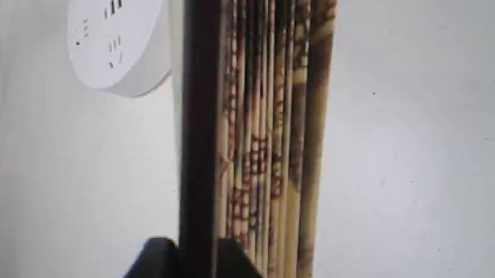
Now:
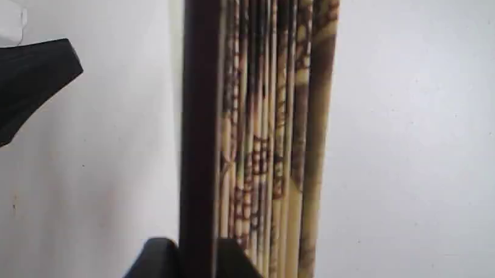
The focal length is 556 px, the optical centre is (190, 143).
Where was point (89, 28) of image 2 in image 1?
[48, 165]
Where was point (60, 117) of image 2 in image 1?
[28, 253]
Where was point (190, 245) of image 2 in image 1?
on the gripper
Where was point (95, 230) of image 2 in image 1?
out of view
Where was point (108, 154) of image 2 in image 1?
out of view
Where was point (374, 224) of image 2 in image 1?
out of view
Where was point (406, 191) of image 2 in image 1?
out of view
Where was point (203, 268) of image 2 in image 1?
on the gripper
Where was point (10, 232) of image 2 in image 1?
out of view
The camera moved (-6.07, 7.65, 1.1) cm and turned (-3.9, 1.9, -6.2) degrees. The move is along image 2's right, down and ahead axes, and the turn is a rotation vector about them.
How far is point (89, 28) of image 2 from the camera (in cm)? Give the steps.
In image 1: (48, 165)
Lens distortion: small
Corrected for the turn = (48, 165) rotated by (3.9, -1.9, 6.2) degrees = (29, 111)
Shift in y = 111 - 28 = 83 px
Pixels from centre = 111 - 143 = -32 px
Depth = (focal length * move down - pixels from centre * move ahead) / shift = (556 * 7.65 - (-32) * 1.1) / 83 = (4253.4 - (-35.2)) / 83 = 4288.6 / 83 = 51.7 cm
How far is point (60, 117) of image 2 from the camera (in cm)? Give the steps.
In image 1: (28, 253)
Lens distortion: small
Corrected for the turn = (28, 253) rotated by (3.9, -1.9, 6.2) degrees = (1, 196)
Shift in y = 196 - 117 = 79 px
Pixels from centre = 196 - 143 = 53 px
Depth = (focal length * move down - pixels from centre * move ahead) / shift = (556 * 7.65 - 53 * 1.1) / 79 = (4253.4 - 58.3) / 79 = 4195.1 / 79 = 53.1 cm
